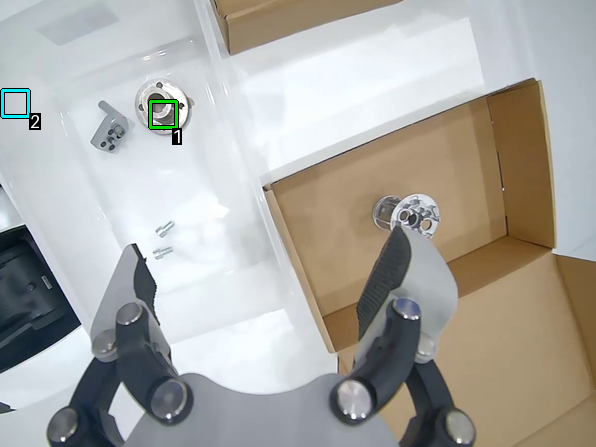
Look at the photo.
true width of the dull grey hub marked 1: 2.4 inches
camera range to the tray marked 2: 10.0 inches
